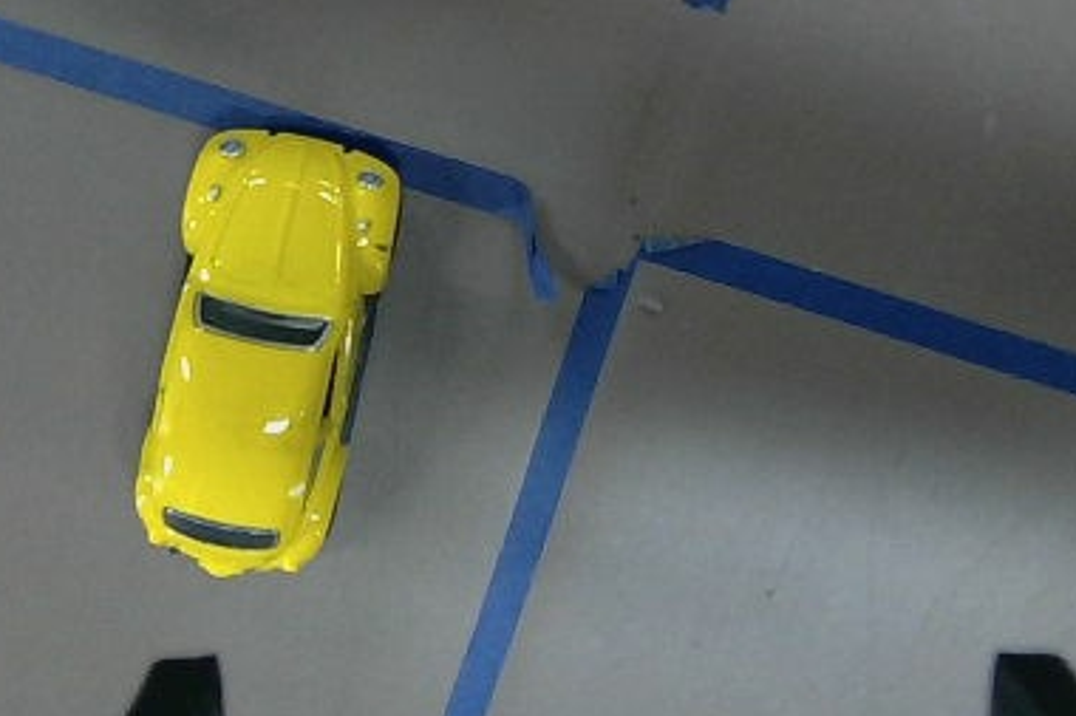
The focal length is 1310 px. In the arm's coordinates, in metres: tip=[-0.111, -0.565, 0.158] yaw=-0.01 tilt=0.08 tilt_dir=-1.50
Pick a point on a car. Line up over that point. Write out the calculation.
Car: pixel (287, 213)
Going straight down, the gripper lands at: (557, 315)
Gap right in the picture ≈ -0.061 m
Gap up in the picture ≈ 0.031 m
Picture right, in the arm's axes = (cos(yaw), sin(yaw)) = (cos(-0.01), sin(-0.01)) = (1.000, -0.010)
Picture up, in the arm's axes = (-sin(yaw), cos(yaw)) = (0.010, 1.000)
Move = gap right × picture right + gap up × picture up = -0.061 × (1.000, -0.010) + 0.031 × (0.010, 1.000) = (-0.061, 0.032) m
New position = tip + move = (-0.111, -0.565) + (-0.061, 0.032) = (-0.172, -0.533) m
Length of the move = √((-0.061)² + 0.032²) = 0.069 m
Lined up before moving (within 0.02 m)? 0.069 ≥ 0.02, so no
